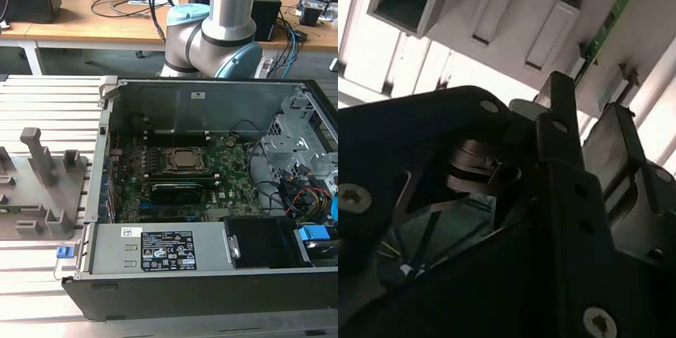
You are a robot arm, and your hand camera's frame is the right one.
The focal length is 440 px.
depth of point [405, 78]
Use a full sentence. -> Seen from the camera, point [405, 78] lies at a depth of 36.5 cm.
